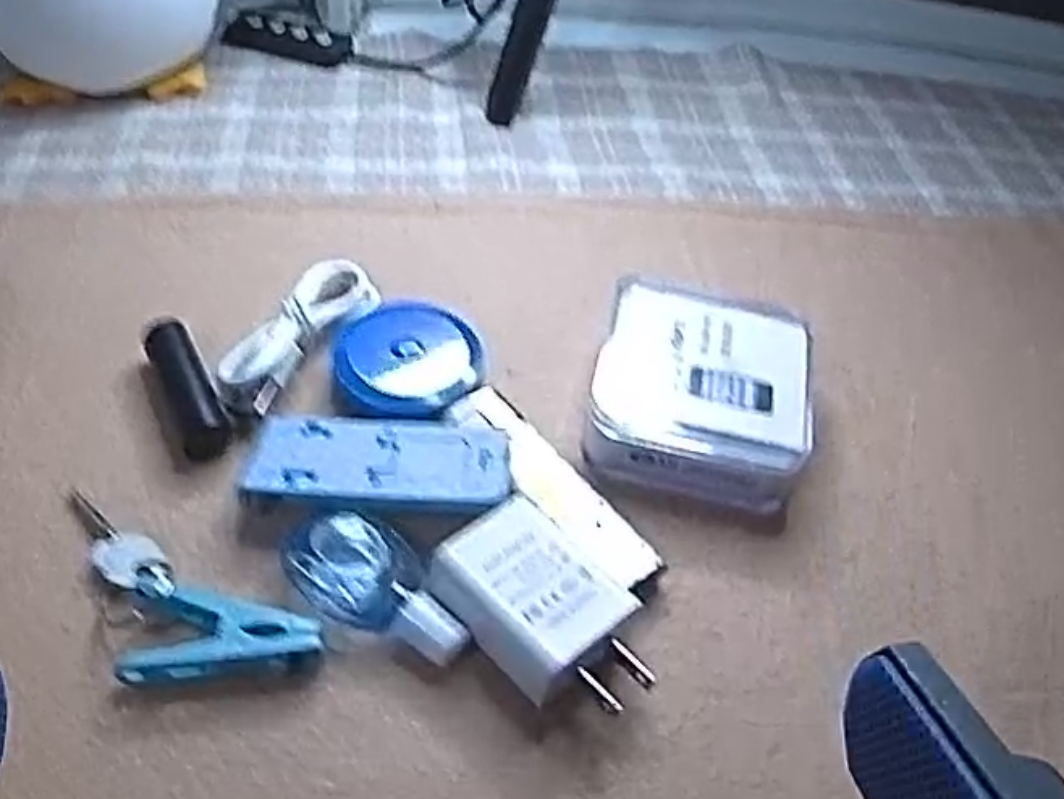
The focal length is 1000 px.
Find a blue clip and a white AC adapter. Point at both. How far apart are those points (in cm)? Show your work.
Blue clip: at (240, 633), depth ≈ 25.5 cm
White AC adapter: at (510, 574), depth ≈ 26.1 cm
Offset in the image plane ≈ 7.3 cm
Depth offset = 26.1 - 25.5 = 0.6 cm
Total distance = √(offset in the image plane² + depth offset²) = √(7.3² + 0.6²) = 7.3 cm
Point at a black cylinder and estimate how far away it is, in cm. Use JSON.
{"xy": [186, 398], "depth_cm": 31.2}
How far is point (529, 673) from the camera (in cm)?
24.8
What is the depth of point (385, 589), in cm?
26.8
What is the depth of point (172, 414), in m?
0.325
